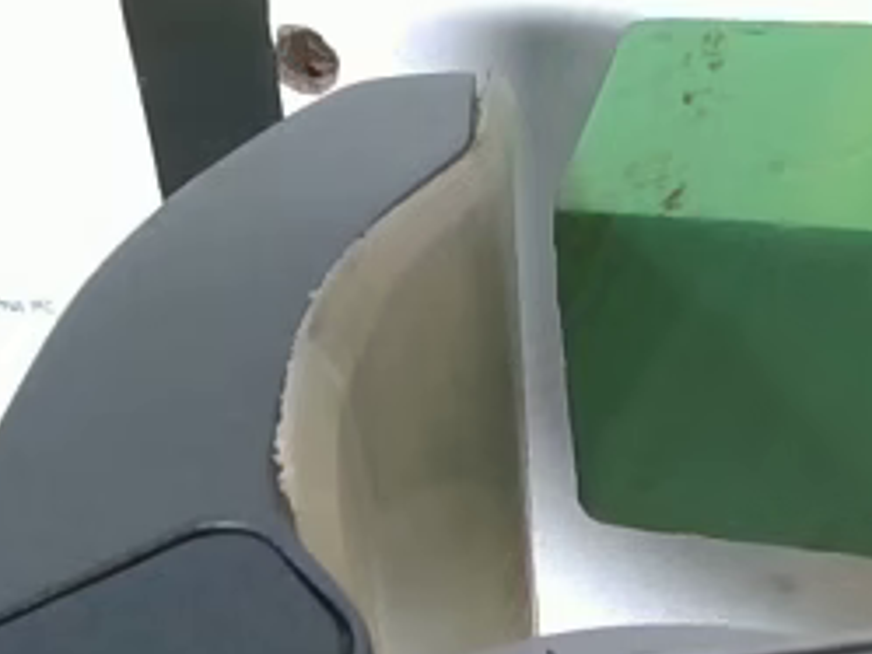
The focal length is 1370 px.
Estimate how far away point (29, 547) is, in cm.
7.7
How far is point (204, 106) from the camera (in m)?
0.178
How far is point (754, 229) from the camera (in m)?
0.118
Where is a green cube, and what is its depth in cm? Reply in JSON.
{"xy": [789, 201], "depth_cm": 12.0}
